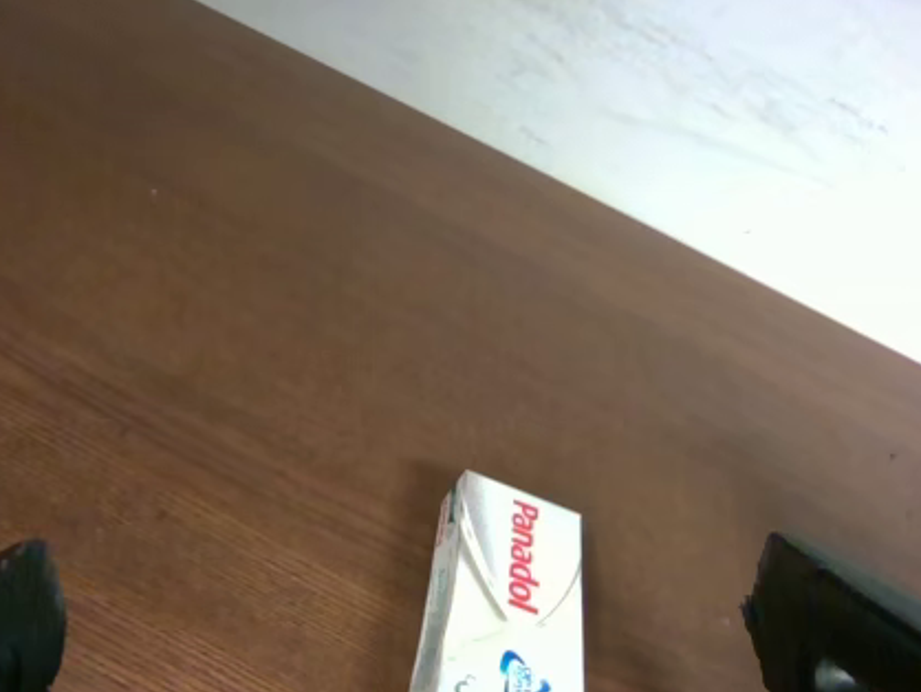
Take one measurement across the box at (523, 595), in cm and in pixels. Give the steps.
True size ≈ 5.4 cm
Edge pixels: (428, 595), (580, 595)
Apparent size = 580 - 428 = 152 px
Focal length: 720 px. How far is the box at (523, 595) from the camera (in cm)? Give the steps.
Distance = focal length * true size / apparent size = 720 * 5.4 / 152 = 25.6 cm
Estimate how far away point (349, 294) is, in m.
0.386
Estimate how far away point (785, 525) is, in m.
0.372
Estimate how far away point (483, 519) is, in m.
0.266
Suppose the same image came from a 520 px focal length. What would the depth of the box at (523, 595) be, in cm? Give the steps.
Distance = focal length * true size / apparent size = 520 * 5.4 / 152 = 18.5 cm
